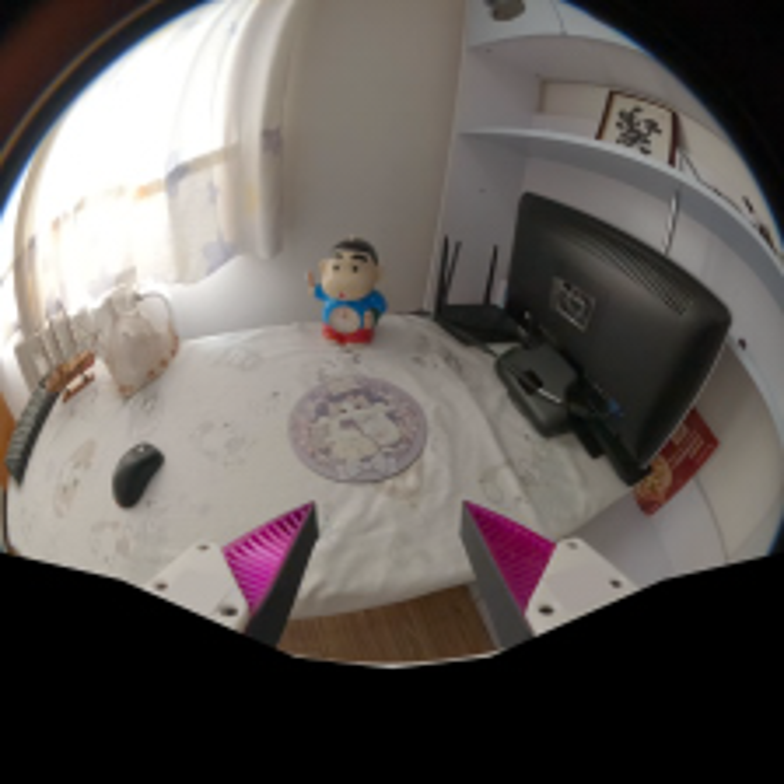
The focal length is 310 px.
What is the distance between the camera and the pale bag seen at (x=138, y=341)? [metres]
roughly 0.442 m
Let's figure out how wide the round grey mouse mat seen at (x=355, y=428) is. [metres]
roughly 0.224 m
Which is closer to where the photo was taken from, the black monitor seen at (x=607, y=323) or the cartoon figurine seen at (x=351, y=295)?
the black monitor
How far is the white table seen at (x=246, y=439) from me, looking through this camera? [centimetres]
roughly 44.4 cm
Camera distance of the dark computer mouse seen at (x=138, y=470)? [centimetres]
roughly 32.8 cm
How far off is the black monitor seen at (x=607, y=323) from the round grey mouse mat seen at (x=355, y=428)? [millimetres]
roughly 441 mm
